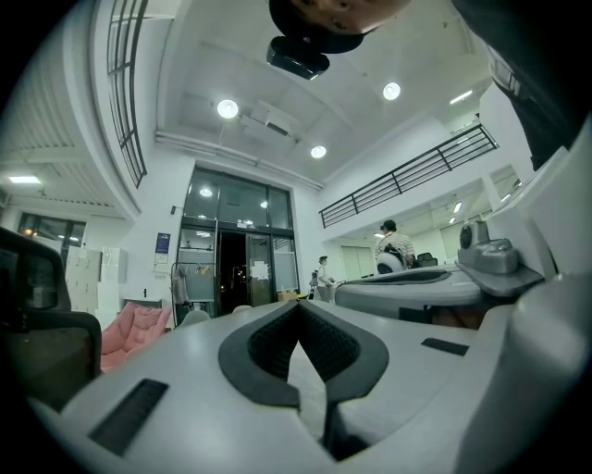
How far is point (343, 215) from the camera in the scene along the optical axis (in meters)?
4.930

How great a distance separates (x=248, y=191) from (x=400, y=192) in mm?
4772

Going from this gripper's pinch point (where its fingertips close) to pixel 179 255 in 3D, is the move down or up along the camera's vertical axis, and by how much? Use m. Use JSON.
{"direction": "down", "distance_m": 0.457}

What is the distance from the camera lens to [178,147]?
2.808m

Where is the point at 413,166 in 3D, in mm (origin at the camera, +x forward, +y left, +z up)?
(3093, -3406, 1962)

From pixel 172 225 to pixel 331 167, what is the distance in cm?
597.2

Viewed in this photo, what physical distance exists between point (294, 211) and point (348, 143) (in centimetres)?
348.8

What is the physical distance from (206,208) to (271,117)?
3042mm

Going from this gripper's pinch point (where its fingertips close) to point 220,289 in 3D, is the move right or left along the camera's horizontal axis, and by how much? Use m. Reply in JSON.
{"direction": "left", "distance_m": 1.937}

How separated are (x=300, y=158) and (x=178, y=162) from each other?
14.203 ft

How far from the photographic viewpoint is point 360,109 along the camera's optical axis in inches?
137.28

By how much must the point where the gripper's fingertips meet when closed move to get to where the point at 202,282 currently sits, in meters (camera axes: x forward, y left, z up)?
(2.778, 2.281, -1.132)

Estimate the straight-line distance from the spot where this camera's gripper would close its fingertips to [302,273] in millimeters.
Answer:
4564

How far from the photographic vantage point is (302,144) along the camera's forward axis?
15.625 ft

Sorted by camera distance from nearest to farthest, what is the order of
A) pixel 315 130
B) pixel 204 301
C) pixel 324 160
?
1. pixel 204 301
2. pixel 315 130
3. pixel 324 160

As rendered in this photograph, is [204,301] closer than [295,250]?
Yes

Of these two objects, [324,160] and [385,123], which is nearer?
[385,123]

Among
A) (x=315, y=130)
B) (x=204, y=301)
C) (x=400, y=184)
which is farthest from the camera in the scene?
(x=315, y=130)

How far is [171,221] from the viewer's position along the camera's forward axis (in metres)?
2.592

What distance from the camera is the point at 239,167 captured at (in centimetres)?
412.5

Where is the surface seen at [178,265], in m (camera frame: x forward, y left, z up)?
(2.492, 2.577, -0.693)

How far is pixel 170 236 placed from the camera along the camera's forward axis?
251.3cm

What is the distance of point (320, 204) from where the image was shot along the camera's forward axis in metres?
5.908

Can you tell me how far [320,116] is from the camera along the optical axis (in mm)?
3786

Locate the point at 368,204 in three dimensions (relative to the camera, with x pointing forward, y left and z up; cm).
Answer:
(419.2, -234.9, 96.6)

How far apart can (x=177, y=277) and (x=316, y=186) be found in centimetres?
572.3

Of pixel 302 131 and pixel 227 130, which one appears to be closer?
pixel 227 130
